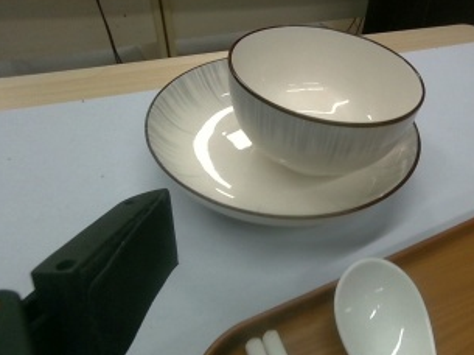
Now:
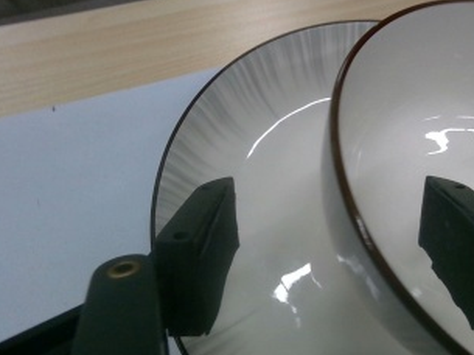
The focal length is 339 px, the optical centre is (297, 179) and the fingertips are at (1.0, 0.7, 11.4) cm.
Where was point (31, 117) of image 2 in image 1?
[69, 104]
